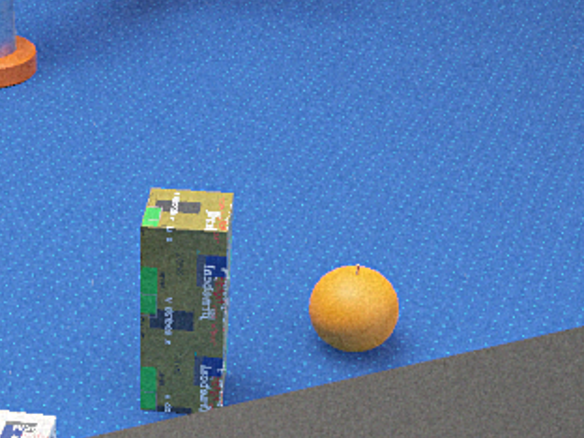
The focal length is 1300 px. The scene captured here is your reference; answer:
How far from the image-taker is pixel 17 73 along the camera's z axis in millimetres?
1763

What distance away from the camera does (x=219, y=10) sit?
2061 millimetres

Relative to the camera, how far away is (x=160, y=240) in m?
1.071

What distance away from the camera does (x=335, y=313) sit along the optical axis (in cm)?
121.9

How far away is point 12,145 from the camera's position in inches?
63.42

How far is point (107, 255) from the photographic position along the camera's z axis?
139.0cm

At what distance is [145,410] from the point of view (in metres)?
1.159
